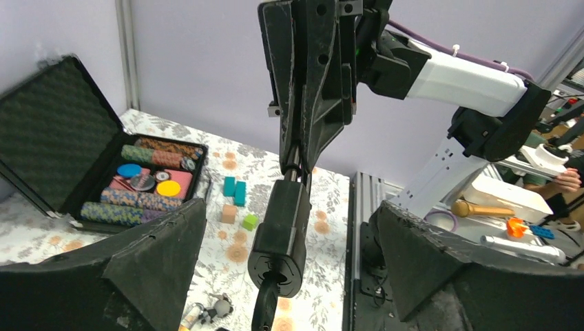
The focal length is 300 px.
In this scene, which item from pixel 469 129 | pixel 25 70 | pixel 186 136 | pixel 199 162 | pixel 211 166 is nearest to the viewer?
pixel 469 129

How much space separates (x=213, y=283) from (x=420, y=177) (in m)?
0.43

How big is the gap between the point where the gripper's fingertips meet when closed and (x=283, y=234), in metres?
0.02

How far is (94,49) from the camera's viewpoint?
71.0cm

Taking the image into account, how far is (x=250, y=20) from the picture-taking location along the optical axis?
0.73 metres

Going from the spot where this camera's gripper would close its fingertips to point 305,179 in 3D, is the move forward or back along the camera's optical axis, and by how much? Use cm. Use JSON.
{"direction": "forward", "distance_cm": 5.5}

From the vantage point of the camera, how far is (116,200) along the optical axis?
0.59m

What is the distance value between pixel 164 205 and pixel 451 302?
2.027 ft

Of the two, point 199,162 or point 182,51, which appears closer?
point 199,162

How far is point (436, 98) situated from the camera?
0.38m

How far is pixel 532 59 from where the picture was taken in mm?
661

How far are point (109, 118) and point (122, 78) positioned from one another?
186 millimetres

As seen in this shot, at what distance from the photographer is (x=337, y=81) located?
0.755 ft

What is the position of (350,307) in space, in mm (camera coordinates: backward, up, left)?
(-589, -278, -113)

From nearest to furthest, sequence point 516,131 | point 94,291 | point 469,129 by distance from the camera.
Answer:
point 94,291 → point 516,131 → point 469,129

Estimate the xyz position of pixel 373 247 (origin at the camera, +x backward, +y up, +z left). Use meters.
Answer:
(-0.655, -0.174, -0.178)

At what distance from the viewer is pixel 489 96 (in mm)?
392

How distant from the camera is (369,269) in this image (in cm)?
65.7

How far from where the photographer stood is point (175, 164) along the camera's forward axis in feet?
2.38

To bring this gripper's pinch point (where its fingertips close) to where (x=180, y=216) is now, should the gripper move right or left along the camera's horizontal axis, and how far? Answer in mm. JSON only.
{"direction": "left", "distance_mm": 42}

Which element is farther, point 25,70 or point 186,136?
point 186,136

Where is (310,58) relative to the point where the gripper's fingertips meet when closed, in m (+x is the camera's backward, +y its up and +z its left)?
(-0.056, 0.095, -0.014)

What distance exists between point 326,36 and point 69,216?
598mm

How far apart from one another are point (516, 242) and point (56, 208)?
3.655 feet

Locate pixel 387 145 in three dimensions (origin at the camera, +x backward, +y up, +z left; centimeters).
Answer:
(-87.0, 6.9, -27.6)

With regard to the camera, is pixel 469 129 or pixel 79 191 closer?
pixel 469 129

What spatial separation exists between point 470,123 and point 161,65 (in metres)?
0.79
